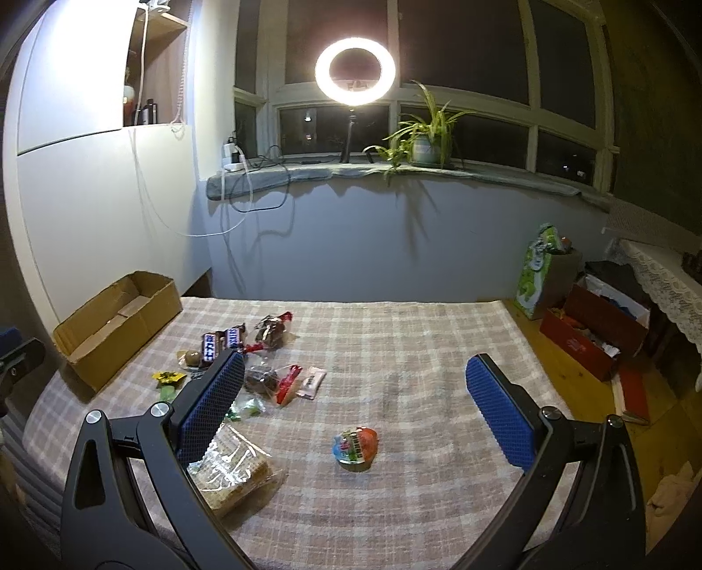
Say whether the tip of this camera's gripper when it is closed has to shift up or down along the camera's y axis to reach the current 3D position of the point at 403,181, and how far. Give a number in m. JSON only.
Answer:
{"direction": "up", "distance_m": 0.314}

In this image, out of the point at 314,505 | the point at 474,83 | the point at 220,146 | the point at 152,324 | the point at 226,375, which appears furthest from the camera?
the point at 474,83

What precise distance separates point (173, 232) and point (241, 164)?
384mm

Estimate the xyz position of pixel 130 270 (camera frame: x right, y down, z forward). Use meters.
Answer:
(-0.546, -0.015, 0.498)

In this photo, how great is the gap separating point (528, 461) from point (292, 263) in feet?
2.85

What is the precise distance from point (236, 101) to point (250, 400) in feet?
4.00

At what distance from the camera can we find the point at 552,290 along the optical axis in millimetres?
718

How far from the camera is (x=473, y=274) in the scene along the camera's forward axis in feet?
2.79

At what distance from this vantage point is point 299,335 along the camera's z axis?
39.0 cm

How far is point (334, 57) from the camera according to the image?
2.269ft

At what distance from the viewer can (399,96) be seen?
1.23 meters

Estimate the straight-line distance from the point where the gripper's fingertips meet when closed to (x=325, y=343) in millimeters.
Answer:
258

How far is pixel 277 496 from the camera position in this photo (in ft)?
0.58

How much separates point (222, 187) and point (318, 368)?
27.26 inches

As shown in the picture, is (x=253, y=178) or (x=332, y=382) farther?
(x=253, y=178)

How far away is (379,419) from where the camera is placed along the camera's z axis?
0.855 ft

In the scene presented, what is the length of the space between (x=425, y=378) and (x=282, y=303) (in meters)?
0.28

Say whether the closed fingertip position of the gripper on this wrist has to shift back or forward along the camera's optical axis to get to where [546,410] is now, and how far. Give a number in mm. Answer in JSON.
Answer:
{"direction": "back", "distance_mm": 68}

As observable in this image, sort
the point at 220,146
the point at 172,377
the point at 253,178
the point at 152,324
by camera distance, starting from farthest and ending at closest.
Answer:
the point at 220,146, the point at 253,178, the point at 152,324, the point at 172,377

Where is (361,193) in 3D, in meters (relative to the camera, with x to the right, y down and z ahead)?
(0.026, -0.244, 0.765)

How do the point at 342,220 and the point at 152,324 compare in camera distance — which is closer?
the point at 152,324

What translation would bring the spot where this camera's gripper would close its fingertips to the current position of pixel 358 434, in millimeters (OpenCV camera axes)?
(5, 114, 98)

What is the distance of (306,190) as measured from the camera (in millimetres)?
770

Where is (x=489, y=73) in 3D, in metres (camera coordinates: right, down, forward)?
(0.819, -1.211, 1.112)

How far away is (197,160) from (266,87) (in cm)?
82.3

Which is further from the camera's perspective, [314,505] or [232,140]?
[232,140]

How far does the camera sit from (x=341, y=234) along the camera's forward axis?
2.702 feet
